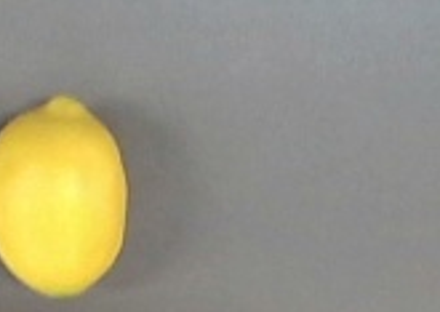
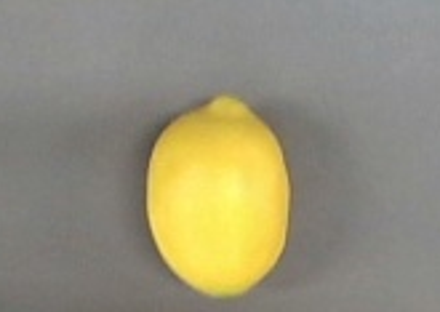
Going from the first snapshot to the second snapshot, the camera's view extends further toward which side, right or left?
left
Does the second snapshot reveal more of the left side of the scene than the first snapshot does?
yes
